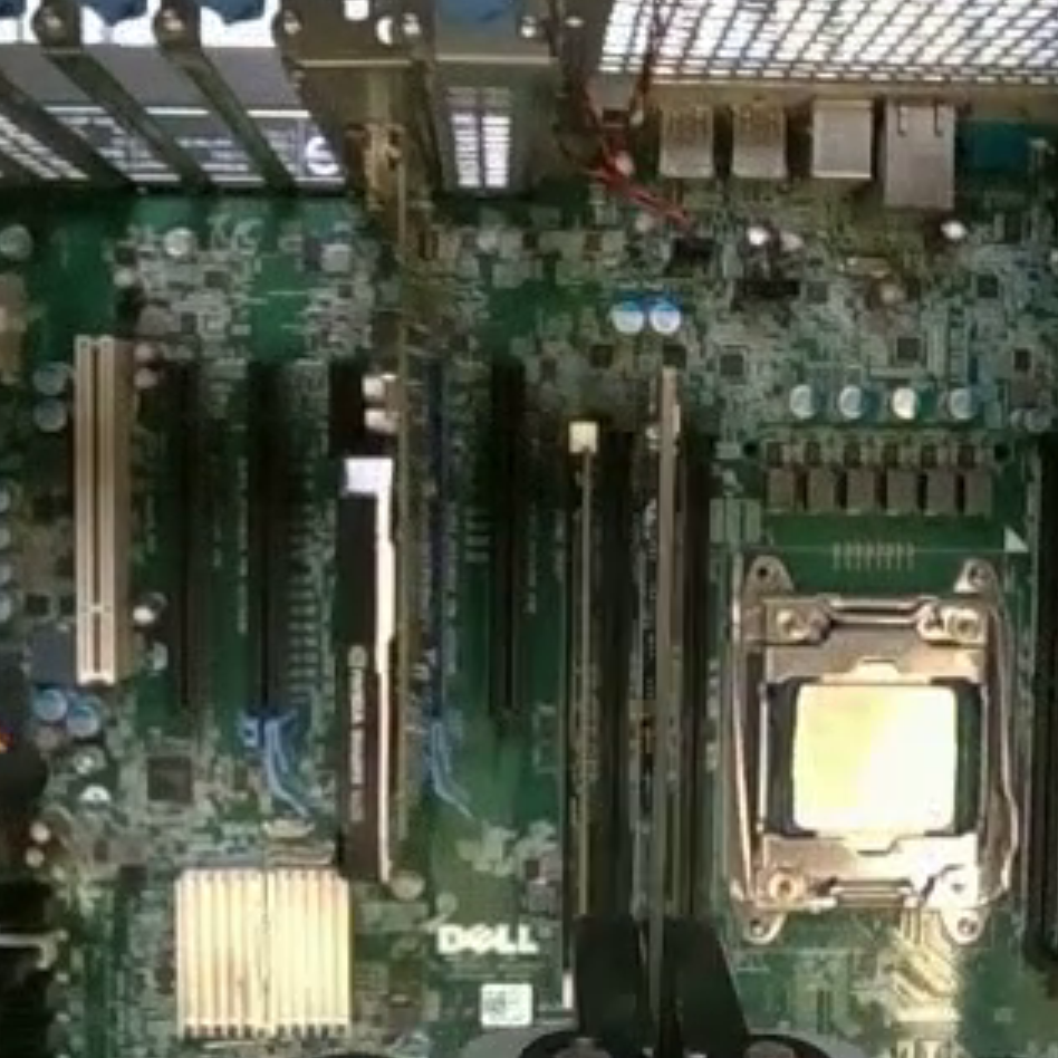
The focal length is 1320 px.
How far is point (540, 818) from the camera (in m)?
0.345
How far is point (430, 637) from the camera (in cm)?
34.1
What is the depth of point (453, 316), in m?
0.338
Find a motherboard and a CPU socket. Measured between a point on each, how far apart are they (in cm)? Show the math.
Motherboard: pixel (597, 554), depth: about 33.8 cm
CPU socket: pixel (858, 714), depth: about 34.0 cm
Difference in the image plane: about 7.9 cm
Depth difference = 34.0 - 33.8 = 0.2 cm
Total distance = sqrt(difference in the image plane^2 + depth difference^2) = sqrt(7.9^2 + 0.2^2) = 7.9 cm
